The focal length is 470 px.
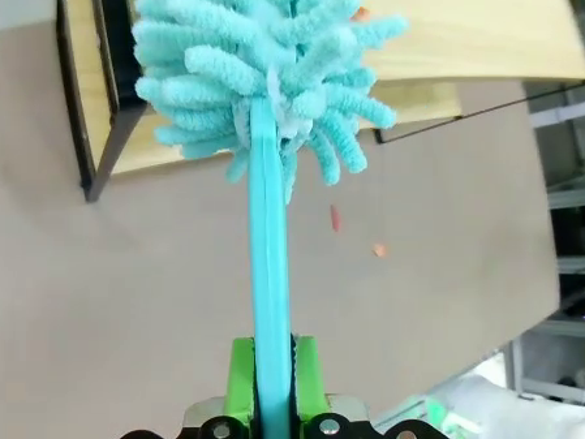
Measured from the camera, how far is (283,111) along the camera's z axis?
13.0 cm

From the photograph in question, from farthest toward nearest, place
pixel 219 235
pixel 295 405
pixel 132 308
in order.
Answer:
pixel 219 235 > pixel 132 308 > pixel 295 405

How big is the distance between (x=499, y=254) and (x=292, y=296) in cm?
41.2

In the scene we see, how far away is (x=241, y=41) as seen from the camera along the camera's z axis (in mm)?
123

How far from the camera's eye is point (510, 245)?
2.601ft

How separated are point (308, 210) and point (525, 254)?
472 millimetres

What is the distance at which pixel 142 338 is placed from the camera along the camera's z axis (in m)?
0.499

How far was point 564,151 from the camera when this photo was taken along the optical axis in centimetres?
268.5

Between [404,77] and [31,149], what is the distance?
0.402 meters

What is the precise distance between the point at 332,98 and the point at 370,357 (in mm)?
553

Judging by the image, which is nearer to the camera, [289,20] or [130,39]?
[289,20]

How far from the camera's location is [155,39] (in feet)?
0.417

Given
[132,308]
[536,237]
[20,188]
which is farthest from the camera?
[536,237]

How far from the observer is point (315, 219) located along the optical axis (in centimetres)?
61.0

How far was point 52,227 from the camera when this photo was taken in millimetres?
463

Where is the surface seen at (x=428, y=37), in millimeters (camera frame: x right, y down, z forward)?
(81, -108, 259)

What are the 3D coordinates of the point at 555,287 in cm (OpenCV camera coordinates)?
(54.4, 13.2, 86.4)

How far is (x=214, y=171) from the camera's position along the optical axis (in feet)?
1.811

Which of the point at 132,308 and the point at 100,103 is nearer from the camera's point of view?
the point at 100,103

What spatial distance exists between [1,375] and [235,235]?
31.6 cm

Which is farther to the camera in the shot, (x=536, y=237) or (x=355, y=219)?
(x=536, y=237)

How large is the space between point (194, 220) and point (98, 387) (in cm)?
22.1

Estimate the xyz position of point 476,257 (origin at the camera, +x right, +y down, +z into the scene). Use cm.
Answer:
(30.6, 6.0, 74.7)
